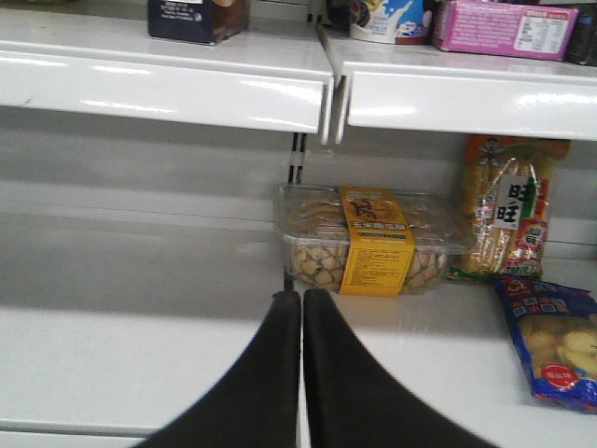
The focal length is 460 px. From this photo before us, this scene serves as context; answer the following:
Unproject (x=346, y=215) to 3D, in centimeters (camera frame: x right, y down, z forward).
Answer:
(5.6, 0.6, 56.7)

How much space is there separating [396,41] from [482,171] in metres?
0.293

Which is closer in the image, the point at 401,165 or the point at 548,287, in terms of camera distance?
the point at 548,287

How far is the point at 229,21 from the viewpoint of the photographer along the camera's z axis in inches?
14.31

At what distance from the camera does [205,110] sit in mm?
253

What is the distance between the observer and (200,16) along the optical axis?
325 millimetres

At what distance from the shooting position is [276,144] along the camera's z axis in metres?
0.642

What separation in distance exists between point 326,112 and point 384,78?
0.035 m

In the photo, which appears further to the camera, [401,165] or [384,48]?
[401,165]

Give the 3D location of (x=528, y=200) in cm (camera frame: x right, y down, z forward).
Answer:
(29.7, -1.3, 60.3)

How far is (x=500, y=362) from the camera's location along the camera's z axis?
1.640 ft

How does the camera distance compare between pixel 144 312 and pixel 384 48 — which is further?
pixel 144 312

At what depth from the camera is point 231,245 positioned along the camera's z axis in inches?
25.88

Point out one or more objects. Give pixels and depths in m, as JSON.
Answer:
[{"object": "yellow paper label", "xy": [368, 239], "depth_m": 0.526}]

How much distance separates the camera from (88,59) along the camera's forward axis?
0.849 ft

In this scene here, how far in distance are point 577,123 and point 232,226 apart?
51.5cm

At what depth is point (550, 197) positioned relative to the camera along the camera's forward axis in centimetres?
63.3

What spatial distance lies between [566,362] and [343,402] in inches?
18.66
